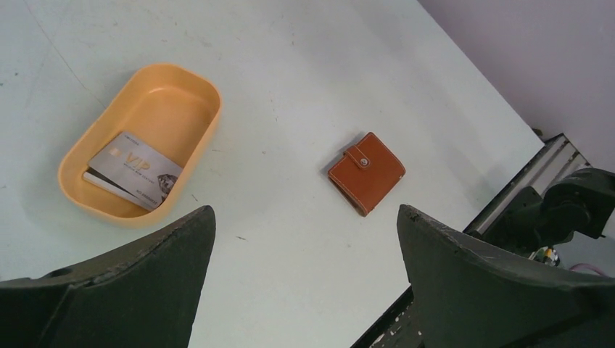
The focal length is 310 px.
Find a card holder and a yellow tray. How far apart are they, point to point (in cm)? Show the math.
Card holder: pixel (368, 170), depth ≈ 42.9 cm
Yellow tray: pixel (165, 106), depth ≈ 38.6 cm
Offset across the image ≈ 27.1 cm
Depth offset = 42.9 - 38.6 = 4.3 cm
Total distance = sqrt(offset across the image^2 + depth offset^2) = sqrt(27.1^2 + 4.3^2) = 27.4 cm
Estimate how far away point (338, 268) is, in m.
0.378
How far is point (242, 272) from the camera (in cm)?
34.1
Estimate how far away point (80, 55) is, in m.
0.382
